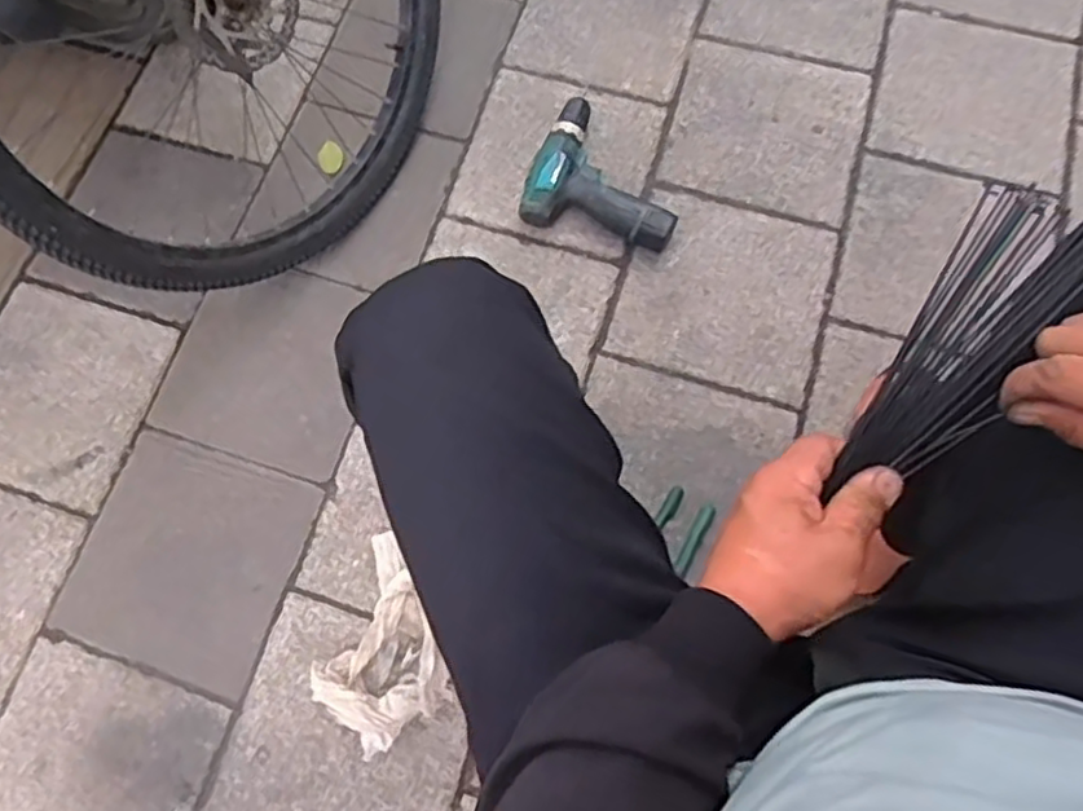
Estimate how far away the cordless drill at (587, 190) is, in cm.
108.2
